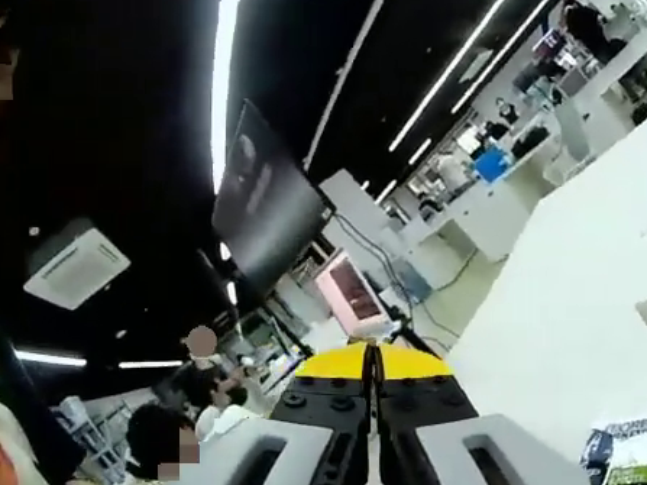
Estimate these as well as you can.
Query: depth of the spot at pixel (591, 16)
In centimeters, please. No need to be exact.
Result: 175 centimeters
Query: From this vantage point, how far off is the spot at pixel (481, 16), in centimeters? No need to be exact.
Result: 312 centimeters
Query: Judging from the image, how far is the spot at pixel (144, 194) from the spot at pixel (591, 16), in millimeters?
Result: 5290 millimeters
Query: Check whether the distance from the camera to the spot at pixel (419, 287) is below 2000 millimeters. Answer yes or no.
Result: no
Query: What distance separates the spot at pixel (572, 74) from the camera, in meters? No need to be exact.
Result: 2.30 meters
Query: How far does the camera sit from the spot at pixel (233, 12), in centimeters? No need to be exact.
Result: 133 centimeters
